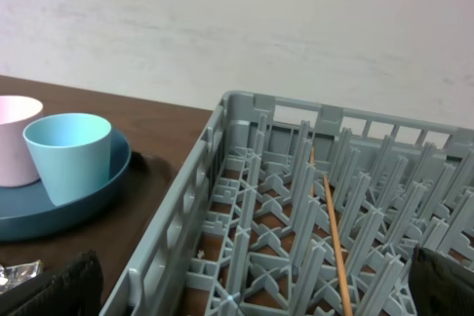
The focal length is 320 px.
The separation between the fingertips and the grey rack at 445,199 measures 0.430 metres.
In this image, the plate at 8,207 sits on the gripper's left.
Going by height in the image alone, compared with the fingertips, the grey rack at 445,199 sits higher.
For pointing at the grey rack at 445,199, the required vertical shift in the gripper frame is down.
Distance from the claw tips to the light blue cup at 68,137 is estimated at 0.314 metres.
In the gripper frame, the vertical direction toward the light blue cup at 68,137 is down.
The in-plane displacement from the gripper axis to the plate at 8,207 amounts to 0.249 metres left and 0.107 metres down.
